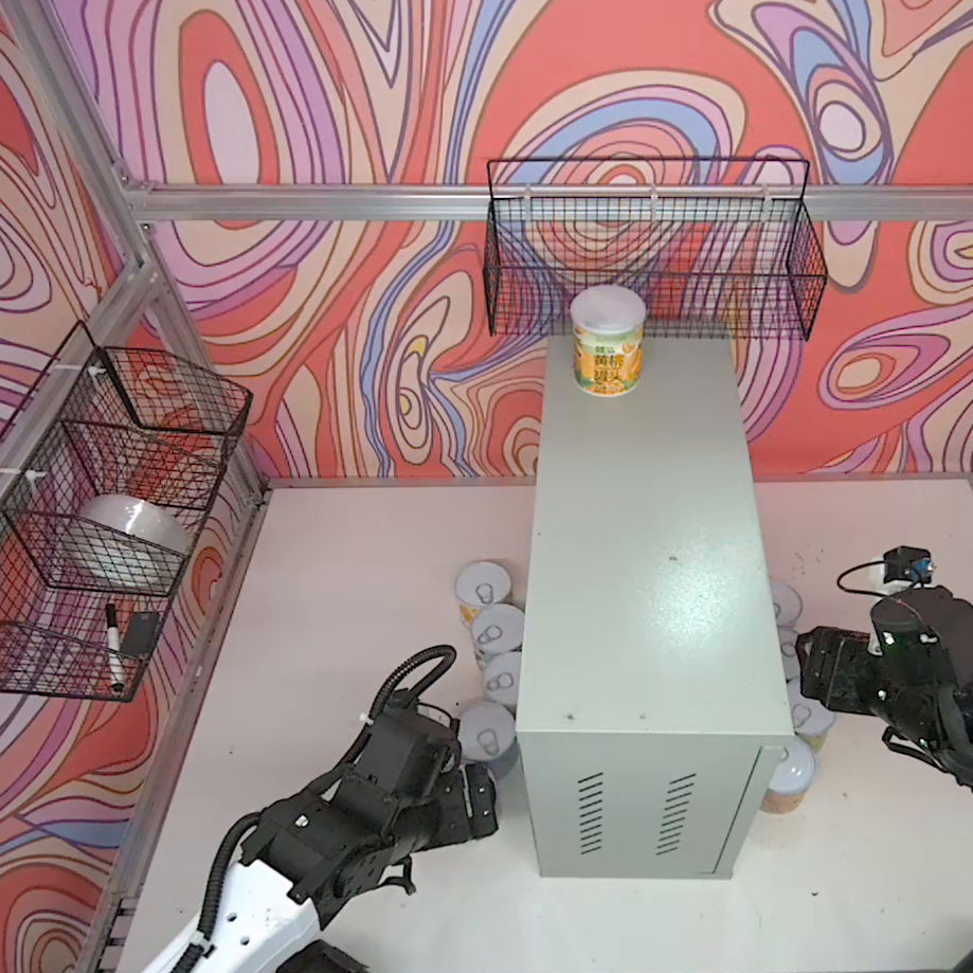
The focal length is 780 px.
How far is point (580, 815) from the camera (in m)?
0.712
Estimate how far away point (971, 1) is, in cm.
80.3
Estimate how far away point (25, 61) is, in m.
0.774
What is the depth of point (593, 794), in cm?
67.6
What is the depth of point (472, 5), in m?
0.799
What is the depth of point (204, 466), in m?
0.803
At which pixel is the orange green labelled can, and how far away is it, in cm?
(787, 793), 85.2 cm
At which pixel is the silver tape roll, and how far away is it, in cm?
(127, 540), 71.5 cm
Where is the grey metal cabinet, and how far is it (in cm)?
(653, 713), 58.8 cm
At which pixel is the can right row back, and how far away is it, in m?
(788, 607), 1.014 m
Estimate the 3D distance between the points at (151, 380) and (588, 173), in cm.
59.5
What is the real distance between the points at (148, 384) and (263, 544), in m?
0.280
